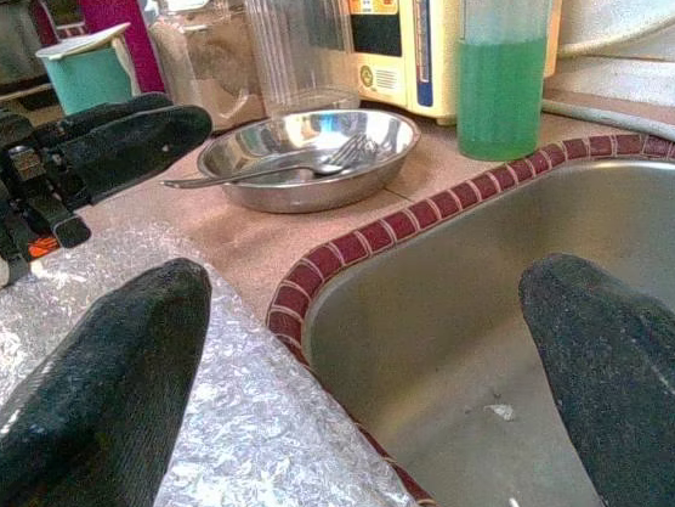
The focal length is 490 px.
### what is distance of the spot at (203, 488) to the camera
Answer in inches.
5.3 inches

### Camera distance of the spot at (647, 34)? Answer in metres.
0.400 metres

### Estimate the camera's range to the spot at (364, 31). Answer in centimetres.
42.7 centimetres

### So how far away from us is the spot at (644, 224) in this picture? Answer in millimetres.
365 millimetres

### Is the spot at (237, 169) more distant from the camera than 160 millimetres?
yes

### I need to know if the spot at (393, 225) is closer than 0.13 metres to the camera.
no

